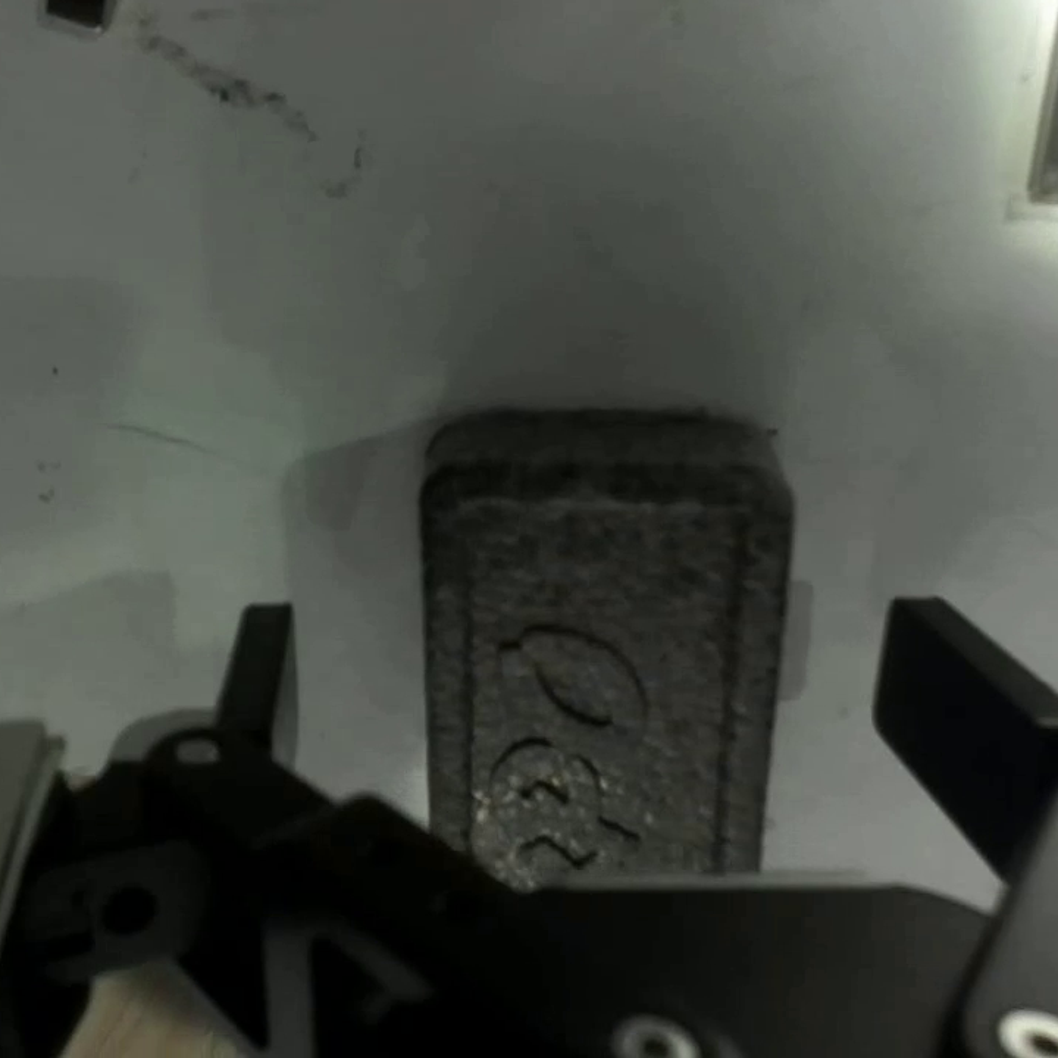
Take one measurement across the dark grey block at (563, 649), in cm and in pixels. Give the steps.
Actual size ≈ 4.8 cm
Opposite edges: (425, 649), (782, 649)
Size in pixels = 782 − 425 = 357 px
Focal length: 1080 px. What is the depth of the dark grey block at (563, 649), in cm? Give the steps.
Distance = focal length × actual size / size in pixels = 1080 × 4.8 / 357 = 14.5 cm
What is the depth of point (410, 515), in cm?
17.6
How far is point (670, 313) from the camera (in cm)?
16.0
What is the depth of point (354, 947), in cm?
8.7
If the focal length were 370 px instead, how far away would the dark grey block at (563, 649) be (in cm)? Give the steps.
Distance = focal length × actual size / size in pixels = 370 × 4.8 / 357 = 5.0 cm
